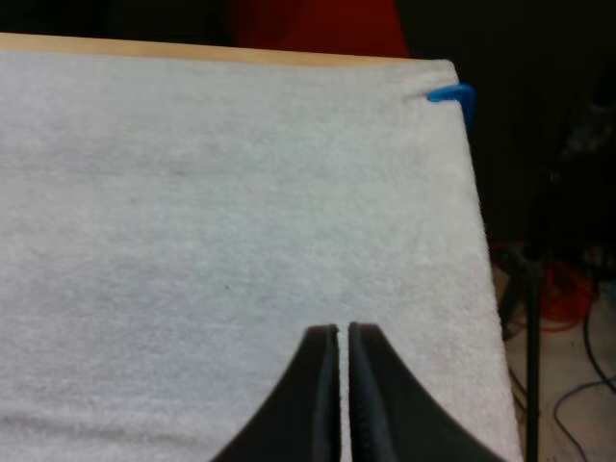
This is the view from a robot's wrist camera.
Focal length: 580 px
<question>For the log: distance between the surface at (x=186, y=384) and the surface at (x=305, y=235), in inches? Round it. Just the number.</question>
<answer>7</answer>
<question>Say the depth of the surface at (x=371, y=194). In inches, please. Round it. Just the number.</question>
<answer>22</answer>
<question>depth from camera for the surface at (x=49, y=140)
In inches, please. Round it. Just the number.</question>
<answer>23</answer>
